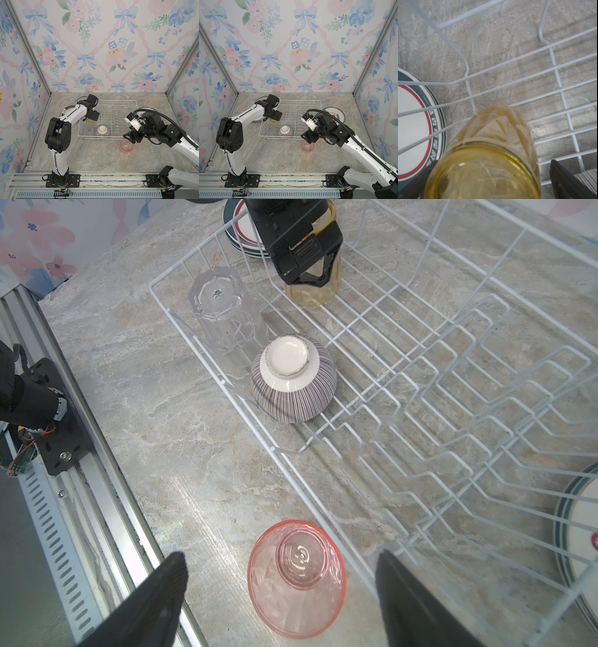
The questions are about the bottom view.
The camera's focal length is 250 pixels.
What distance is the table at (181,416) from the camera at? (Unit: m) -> 0.359 m
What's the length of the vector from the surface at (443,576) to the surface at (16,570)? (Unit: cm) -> 54.0 cm
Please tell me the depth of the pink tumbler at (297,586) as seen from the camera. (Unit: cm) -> 28.6 cm
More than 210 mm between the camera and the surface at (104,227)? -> yes
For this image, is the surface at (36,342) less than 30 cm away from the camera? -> no
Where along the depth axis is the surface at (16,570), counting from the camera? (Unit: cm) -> 31.3 cm
